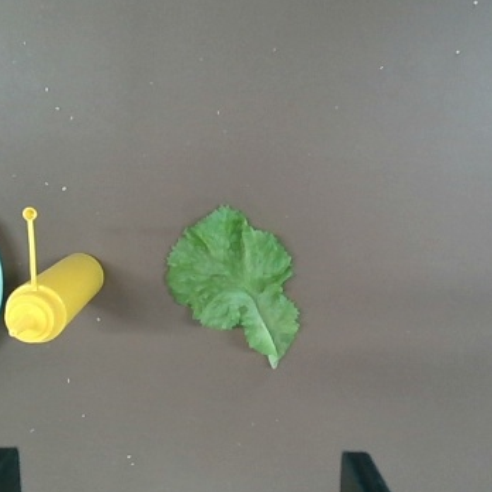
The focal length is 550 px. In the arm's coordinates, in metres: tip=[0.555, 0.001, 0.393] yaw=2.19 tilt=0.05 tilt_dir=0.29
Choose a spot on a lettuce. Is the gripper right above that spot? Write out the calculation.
Lettuce: at (228, 269)
Spot straight below the gripper: (212, 262)
Gap right in the image ≈ 0.015 m
Gap up in the image ≈ -0.007 m
Image right, in the arm's axes = (cos(yaw), sin(yaw)) = (cos(2.19), sin(2.19)) = (-0.580, 0.814)
Image up, in the arm's axes = (-sin(yaw), cos(yaw)) = (-0.814, -0.580)
Move = gap right × image right + gap up × image up = 0.015 × (-0.580, 0.814) + (-0.007) × (-0.814, -0.580) = (-0.003, 0.016) m
New position = tip + move = (0.555, 0.001) + (-0.003, 0.016) = (0.552, 0.017) m
Distance to move = √((-0.003)² + 0.016²) = 0.016 m
Lined up (within 0.02 m)? 0.016 < 0.02, so yes
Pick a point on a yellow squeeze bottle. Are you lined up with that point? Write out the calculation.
Yellow squeeze bottle: at (43, 306)
Spot straight below the gripper: (212, 262)
Gap right in the image ≈ -0.125 m
Gap up in the image ≈ -0.010 m
Image right, in the arm's axes = (cos(yaw), sin(yaw)) = (cos(2.19), sin(2.19)) = (-0.580, 0.814)
Image up, in the arm's axes = (-sin(yaw), cos(yaw)) = (-0.814, -0.580)
Move = gap right × image right + gap up × image up = -0.125 × (-0.580, 0.814) + (-0.010) × (-0.814, -0.580) = (0.081, -0.096) m
New position = tip + move = (0.555, 0.001) + (0.081, -0.096) = (0.636, -0.095) m
Distance to move = √(0.081² + (-0.096)²) = 0.126 m
Lined up (within 0.02 m)? 0.126 ≥ 0.02, so no
